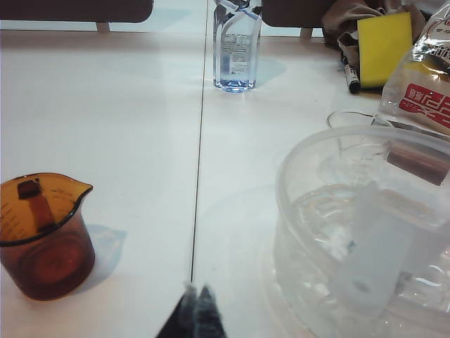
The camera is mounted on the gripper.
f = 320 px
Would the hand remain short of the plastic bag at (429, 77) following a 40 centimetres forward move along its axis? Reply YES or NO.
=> NO.
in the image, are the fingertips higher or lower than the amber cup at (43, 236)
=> Lower.
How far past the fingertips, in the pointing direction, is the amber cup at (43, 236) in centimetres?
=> 6.1 centimetres.
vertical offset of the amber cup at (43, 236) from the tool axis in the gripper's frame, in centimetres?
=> 3.7 centimetres down.
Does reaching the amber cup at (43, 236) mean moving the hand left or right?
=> Left.
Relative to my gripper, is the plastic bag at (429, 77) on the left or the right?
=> Right.
